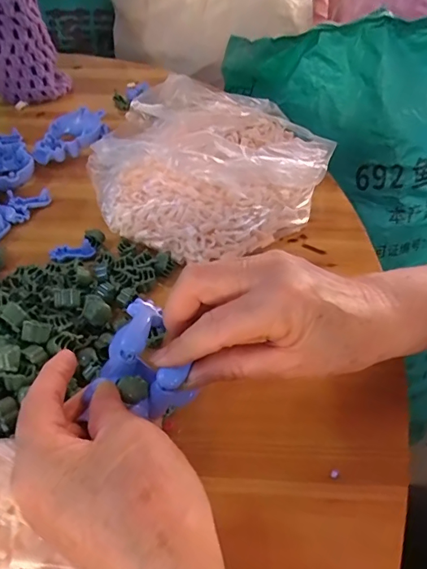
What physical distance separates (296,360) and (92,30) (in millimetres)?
1200

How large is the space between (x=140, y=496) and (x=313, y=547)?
4.92 inches

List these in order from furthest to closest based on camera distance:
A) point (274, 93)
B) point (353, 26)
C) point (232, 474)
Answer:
point (274, 93) → point (353, 26) → point (232, 474)

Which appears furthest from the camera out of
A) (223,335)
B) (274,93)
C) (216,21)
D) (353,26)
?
(216,21)

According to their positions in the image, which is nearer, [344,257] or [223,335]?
[223,335]

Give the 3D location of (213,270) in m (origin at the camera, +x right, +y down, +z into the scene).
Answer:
(0.000, -0.007, 0.225)

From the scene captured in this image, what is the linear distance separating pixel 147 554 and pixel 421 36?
61.4cm

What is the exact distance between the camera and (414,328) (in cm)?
24.5

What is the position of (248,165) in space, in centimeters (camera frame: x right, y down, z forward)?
(2.9, -9.9, 37.0)

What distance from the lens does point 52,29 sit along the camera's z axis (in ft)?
3.804

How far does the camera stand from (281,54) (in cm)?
57.7

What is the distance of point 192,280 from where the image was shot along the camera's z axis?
227mm

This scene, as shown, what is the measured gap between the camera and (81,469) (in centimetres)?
16.4

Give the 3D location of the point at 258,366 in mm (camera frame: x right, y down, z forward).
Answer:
(23, 42, 230)

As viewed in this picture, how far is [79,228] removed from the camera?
0.428 meters

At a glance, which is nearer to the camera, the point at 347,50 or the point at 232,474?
the point at 232,474

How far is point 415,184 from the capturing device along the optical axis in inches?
23.52

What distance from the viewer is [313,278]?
0.749ft

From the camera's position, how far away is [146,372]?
0.245 meters

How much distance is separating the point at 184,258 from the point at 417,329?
0.650 ft

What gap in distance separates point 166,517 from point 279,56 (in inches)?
22.72

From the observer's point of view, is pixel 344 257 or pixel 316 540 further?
pixel 344 257
